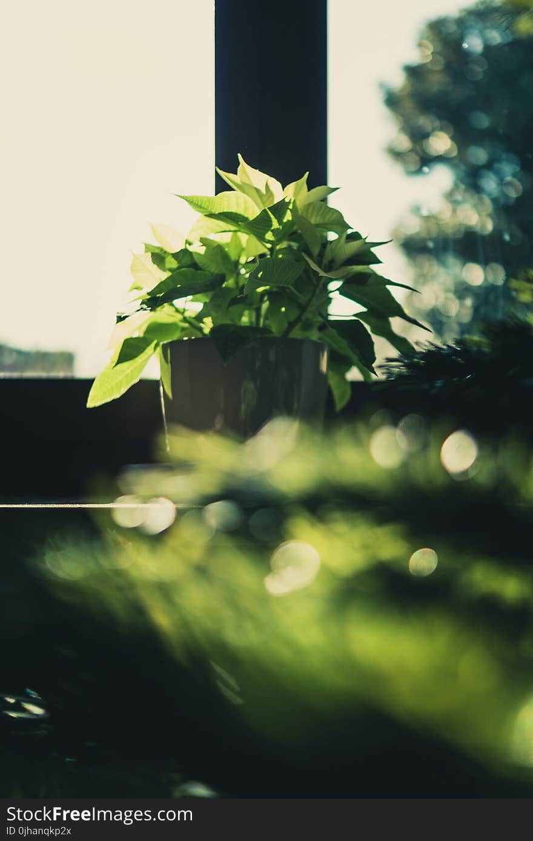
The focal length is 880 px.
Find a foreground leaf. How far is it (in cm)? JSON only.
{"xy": [121, 371], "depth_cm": 74.7}
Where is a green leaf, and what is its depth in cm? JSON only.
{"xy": [377, 300], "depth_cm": 72.5}
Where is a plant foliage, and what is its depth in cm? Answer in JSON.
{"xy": [257, 282], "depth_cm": 67.3}
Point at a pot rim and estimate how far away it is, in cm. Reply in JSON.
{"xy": [252, 340], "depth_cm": 69.1}
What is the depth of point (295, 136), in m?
0.933
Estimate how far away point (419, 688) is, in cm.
29.2
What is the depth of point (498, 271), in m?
0.966
